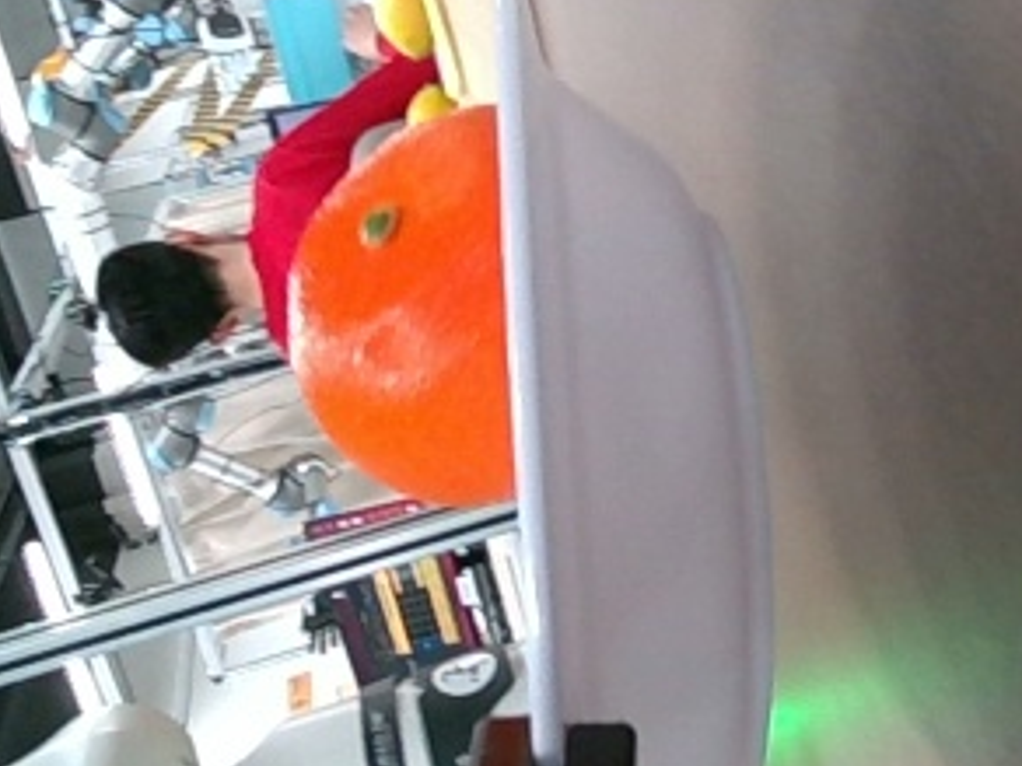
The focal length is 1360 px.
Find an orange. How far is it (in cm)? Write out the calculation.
Pixel: (397, 274)
Edges: (388, 142), (407, 495)
Apparent size = √((407 − 388)² + (495 − 142)²) = 354 px
Actual size ≈ 7.1 cm
Distance = focal length × actual size ÷ apparent size = 1360 × 7.1 ÷ 354 = 27.3 cm
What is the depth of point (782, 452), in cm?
45.0
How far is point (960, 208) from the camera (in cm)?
26.8
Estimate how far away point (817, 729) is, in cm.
50.4
